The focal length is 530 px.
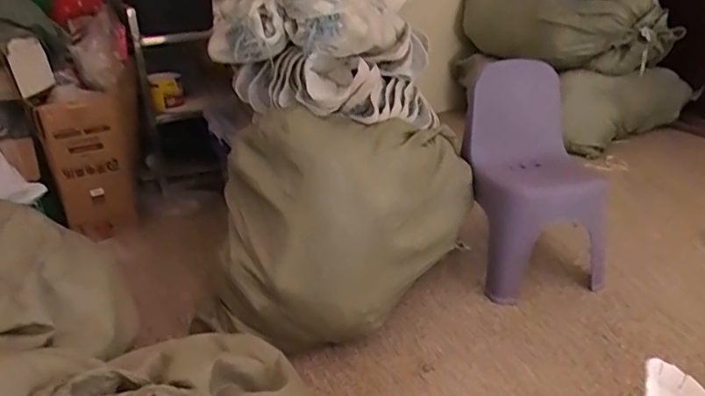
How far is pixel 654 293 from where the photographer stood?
1.403 meters

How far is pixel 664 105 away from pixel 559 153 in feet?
3.979

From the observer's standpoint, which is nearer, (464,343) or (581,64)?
(464,343)

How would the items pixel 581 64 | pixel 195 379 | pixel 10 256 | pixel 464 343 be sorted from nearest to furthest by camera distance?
1. pixel 195 379
2. pixel 10 256
3. pixel 464 343
4. pixel 581 64

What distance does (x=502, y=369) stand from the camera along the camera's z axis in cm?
121.4

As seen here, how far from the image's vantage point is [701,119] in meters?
2.323

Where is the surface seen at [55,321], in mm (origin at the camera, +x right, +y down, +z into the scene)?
(-510, 213, 913)

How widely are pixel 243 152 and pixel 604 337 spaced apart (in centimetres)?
98.2

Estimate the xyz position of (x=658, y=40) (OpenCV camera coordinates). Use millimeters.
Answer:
(1225, -629, 2124)

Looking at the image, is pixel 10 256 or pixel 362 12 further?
pixel 362 12

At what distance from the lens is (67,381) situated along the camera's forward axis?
688mm

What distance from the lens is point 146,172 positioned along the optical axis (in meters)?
1.707

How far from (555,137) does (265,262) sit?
845 millimetres

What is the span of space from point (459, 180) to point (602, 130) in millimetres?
1091

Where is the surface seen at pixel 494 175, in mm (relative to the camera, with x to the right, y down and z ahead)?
(391, -62, 1465)

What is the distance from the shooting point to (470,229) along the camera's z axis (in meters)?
1.622

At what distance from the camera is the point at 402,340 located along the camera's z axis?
1302 millimetres

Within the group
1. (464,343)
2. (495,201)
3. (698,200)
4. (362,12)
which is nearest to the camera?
(362,12)

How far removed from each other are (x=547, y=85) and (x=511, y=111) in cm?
11.5

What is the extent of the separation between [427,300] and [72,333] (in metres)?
0.851

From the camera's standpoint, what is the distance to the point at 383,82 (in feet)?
4.065

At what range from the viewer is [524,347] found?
126.6cm
